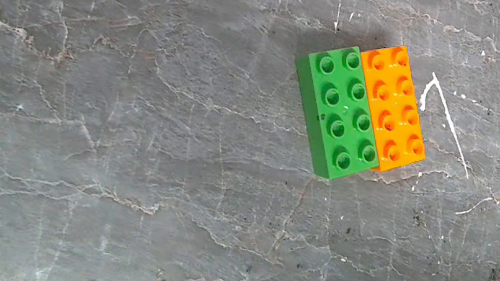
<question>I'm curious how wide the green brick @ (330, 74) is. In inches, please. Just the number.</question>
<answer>1.4</answer>
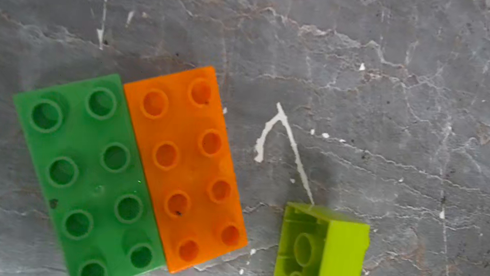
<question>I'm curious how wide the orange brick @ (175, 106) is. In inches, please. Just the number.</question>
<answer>1.2</answer>
